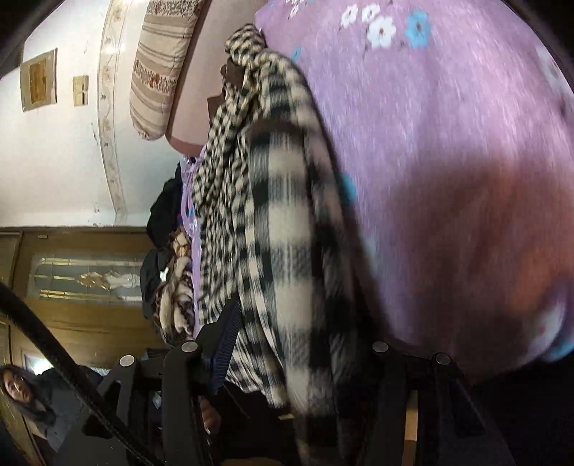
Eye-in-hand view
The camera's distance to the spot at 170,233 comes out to 937 millimetres.
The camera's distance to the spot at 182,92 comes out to 533 millimetres.
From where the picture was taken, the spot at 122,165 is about 986 millimetres away.
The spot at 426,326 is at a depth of 77 millimetres.
